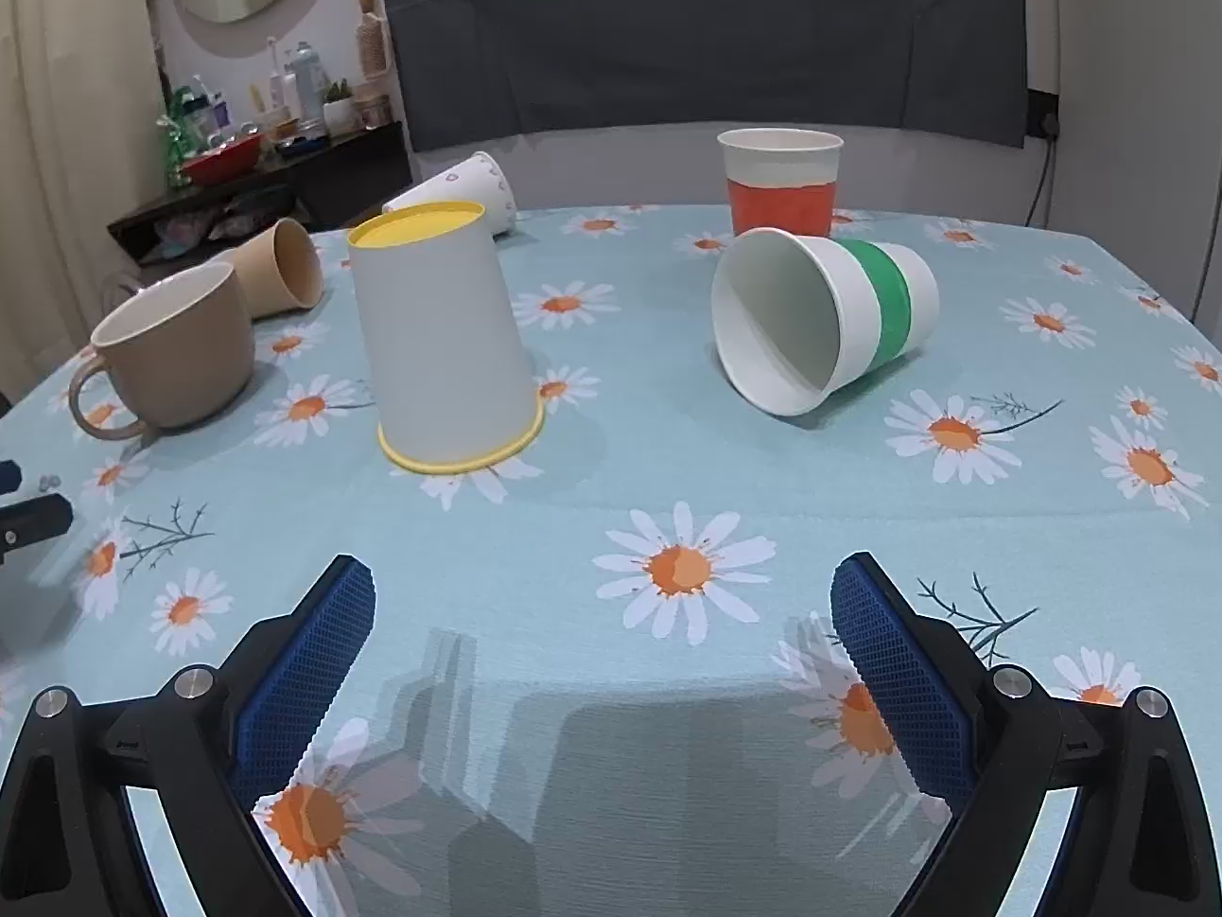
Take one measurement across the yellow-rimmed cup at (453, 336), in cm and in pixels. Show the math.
Actual size ≈ 5.9 cm
Edges: (367, 353), (516, 324)
Size in pixels = √((516 − 367)² + (353 − 324)²) = 152 px
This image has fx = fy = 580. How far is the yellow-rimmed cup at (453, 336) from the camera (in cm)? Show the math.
Depth = focal length × actual size / size in pixels = 580 × 5.9 / 152 = 22.5 cm
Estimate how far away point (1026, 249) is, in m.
0.378
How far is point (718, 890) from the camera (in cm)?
9.2
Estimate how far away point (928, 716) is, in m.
0.067
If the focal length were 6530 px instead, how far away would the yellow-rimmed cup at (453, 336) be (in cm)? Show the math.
Depth = focal length × actual size / size in pixels = 6530 × 5.9 / 152 = 253.5 cm
